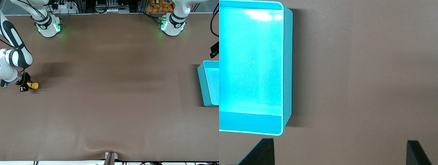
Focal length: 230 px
How far must the end effector move forward until its tips are level with the bin at (286,64)?
a) 413 millimetres
b) 584 millimetres
c) 1169 millimetres
d) 826 millimetres
Answer: a)
Teleop check: in the wrist view, should I jog up or down to line up with the bin at (286,64), and how far?
a) 33 millimetres down
b) 33 millimetres up
Answer: b)
In which direction and by how much should the end effector translate sideways to align with the bin at (286,64)?
a) 165 millimetres to the left
b) 165 millimetres to the right
Answer: a)
